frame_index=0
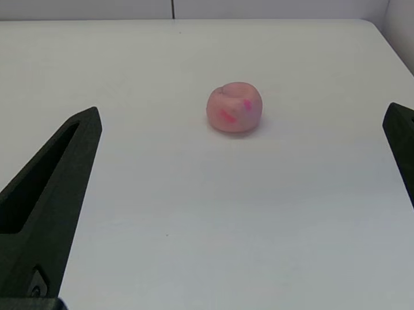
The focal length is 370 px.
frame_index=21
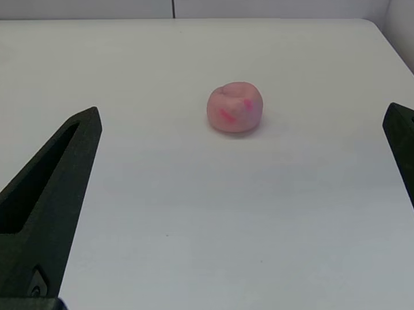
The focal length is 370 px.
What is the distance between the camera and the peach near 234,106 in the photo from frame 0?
Somewhere near 39.2cm.

